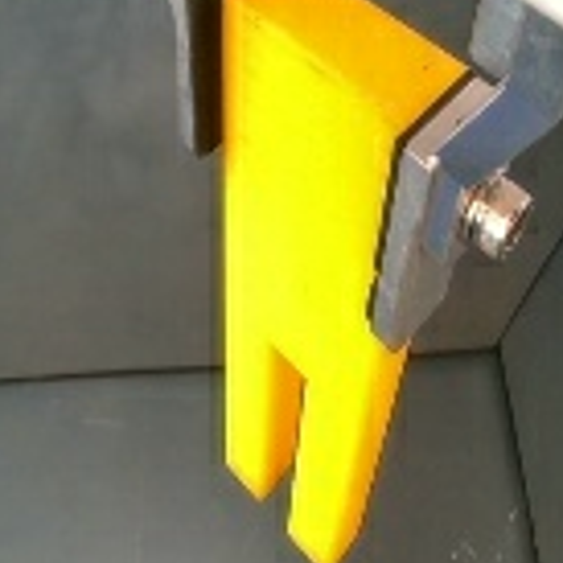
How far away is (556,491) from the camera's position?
1.274 feet

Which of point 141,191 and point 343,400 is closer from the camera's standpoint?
point 343,400

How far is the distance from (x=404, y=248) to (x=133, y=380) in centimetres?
37.2

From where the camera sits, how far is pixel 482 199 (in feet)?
0.346

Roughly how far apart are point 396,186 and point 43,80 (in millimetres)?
364

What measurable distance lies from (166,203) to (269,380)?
25.4 cm

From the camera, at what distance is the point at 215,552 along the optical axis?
1.315 ft

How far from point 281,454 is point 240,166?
9.6 cm

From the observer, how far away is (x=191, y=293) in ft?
1.451

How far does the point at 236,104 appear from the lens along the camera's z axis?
0.148 metres

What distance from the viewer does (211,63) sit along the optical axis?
0.145m

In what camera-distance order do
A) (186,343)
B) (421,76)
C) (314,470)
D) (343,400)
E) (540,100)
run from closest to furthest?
1. (540,100)
2. (421,76)
3. (343,400)
4. (314,470)
5. (186,343)

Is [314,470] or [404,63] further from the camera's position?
[314,470]

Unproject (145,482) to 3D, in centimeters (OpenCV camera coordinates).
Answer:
(-9.1, 10.1, 42.3)

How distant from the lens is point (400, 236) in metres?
0.113

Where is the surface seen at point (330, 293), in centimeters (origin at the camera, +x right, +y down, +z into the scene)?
(1.1, 0.2, 15.2)

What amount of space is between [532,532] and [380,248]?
0.332 m

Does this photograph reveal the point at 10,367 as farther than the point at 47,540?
Yes

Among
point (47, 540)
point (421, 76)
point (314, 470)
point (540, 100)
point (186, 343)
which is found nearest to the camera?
point (540, 100)

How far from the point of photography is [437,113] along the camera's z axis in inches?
4.71

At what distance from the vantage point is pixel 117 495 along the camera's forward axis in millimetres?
419

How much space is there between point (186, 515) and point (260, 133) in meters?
0.306

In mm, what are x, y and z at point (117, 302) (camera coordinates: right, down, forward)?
(-114, 11, 443)
